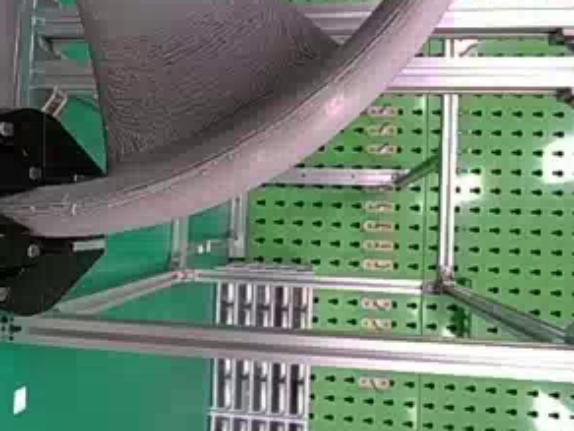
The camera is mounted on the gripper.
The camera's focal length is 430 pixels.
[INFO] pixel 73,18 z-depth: 31 cm
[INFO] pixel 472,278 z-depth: 108 cm
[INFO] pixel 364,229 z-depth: 111 cm
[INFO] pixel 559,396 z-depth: 106 cm
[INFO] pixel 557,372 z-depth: 27 cm
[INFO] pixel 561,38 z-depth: 28 cm
